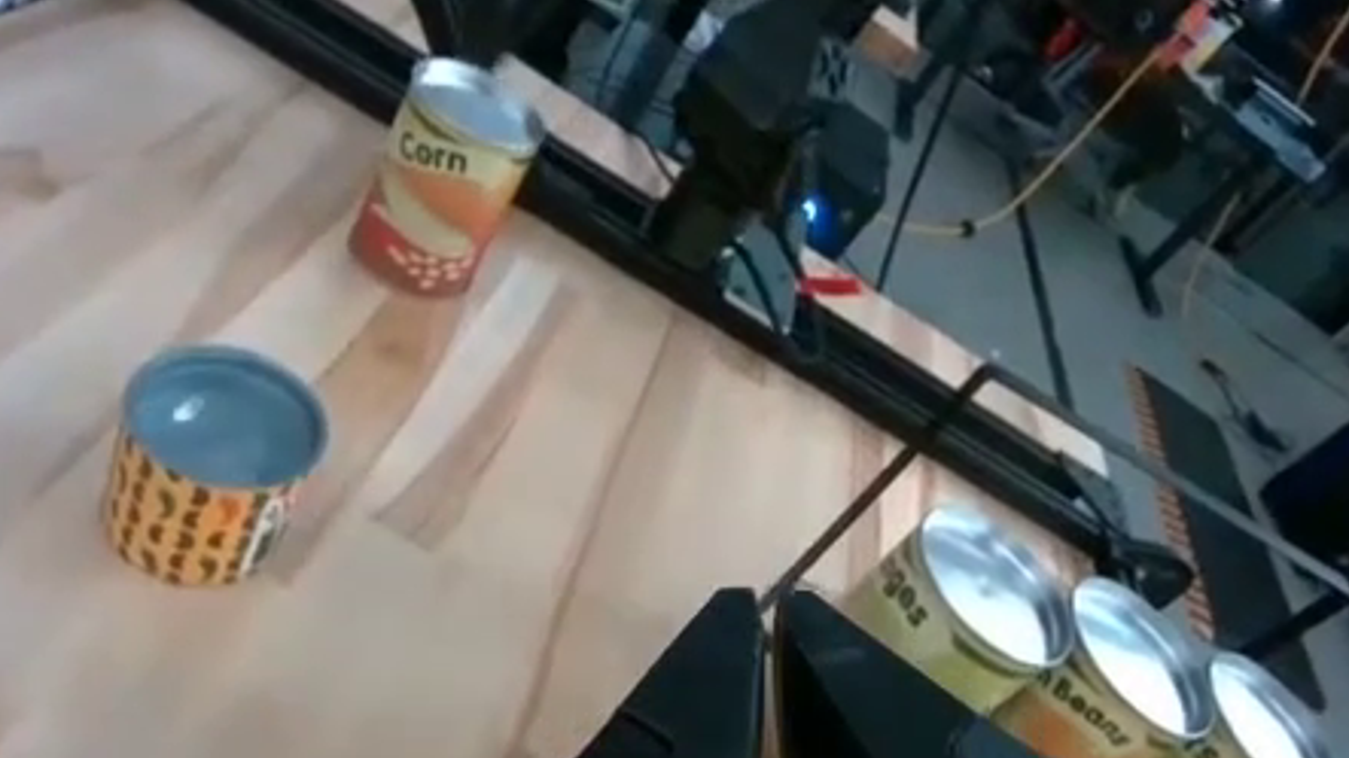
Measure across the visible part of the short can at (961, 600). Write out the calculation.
Actual span ≈ 6.7 cm
Edges: (892, 548), (1053, 669)
Apparent span = sqrt((1053 - 892)^2 + (669 - 548)^2) = 201 px
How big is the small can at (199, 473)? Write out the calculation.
Actual span ≈ 8.4 cm
Edges: (151, 574), (256, 354)
Apparent span = sqrt((256 - 151)^2 + (574 - 354)^2) = 244 px
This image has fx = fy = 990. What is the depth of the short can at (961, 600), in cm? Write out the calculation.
Depth = focal length * actual span / apparent span = 990 * 6.7 / 201 = 33.0 cm
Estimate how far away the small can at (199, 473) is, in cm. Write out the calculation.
Depth = focal length * actual span / apparent span = 990 * 8.4 / 244 = 34.1 cm
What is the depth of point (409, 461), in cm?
43.9
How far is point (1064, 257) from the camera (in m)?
4.182
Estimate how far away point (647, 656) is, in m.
0.436
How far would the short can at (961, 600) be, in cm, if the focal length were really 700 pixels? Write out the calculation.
Depth = focal length * actual span / apparent span = 700 * 6.7 / 201 = 23.3 cm
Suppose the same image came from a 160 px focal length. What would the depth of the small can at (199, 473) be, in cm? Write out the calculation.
Depth = focal length * actual span / apparent span = 160 * 8.4 / 244 = 5.5 cm
